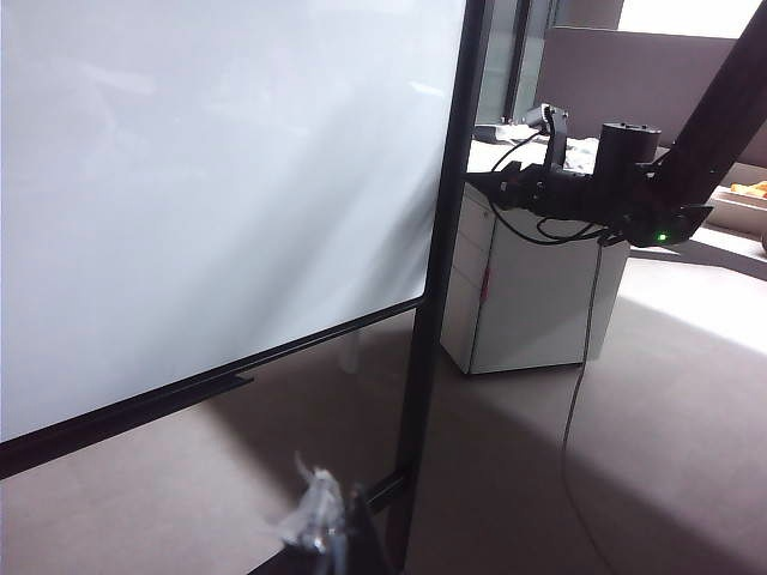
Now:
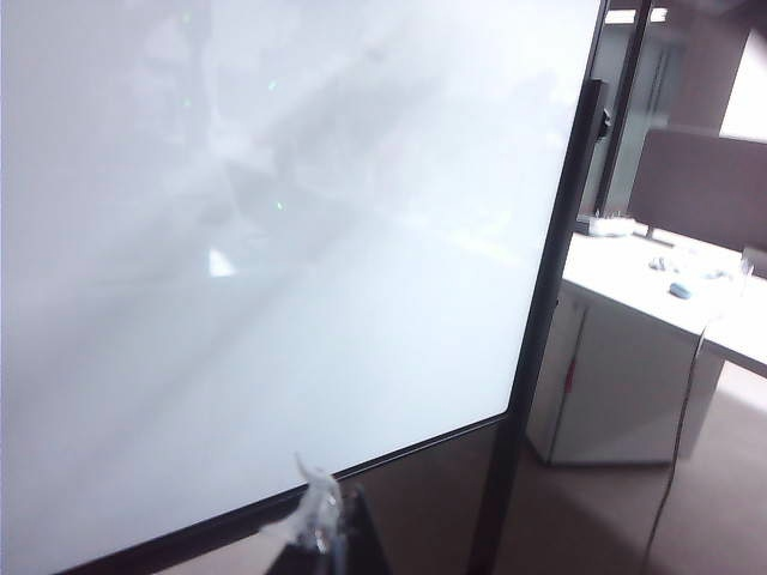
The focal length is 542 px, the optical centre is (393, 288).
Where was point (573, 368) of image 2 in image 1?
[487, 278]
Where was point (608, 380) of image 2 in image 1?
[520, 288]
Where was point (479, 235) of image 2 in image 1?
[379, 83]
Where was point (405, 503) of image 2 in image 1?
[331, 426]
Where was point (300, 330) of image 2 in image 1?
[170, 184]
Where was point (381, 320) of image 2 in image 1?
[273, 180]
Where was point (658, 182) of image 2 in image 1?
[560, 87]
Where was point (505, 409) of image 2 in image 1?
[421, 293]
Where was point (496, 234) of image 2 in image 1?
[398, 84]
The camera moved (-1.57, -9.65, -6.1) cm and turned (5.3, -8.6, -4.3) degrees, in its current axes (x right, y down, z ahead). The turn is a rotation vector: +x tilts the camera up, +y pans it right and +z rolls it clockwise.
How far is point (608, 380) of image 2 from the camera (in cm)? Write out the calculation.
Same point in image 1: (520, 288)
Lens distortion: small
Corrected for the turn = (520, 288) rotated by (-5.3, 8.6, 4.3) degrees = (608, 353)
Shift in y = 353 − 380 = -27 px
Pixels from centre = 353 − 288 = 65 px
Depth = (focal length × move down − pixels from centre × move ahead) ÷ shift = (542 × (-9.65) − 65 × (-6.1)) ÷ (-27) = (-5230.3 − (-396.5)) ÷ (-27) = -4833.8 ÷ (-27) = 179.0 cm
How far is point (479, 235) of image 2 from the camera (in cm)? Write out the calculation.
Same point in image 1: (379, 83)
Lens distortion: small
Corrected for the turn = (379, 83) rotated by (-5.3, 8.6, 4.3) degrees = (473, 140)
Shift in y = 140 − 235 = -95 px
Pixels from centre = 140 − 288 = -148 px
Depth = (focal length × move down − pixels from centre × move ahead) ÷ shift = (542 × (-9.65) − (-148) × (-6.1)) ÷ (-95) = (-5230.3 − 902.8) ÷ (-95) = -6133.1 ÷ (-95) = 64.6 cm
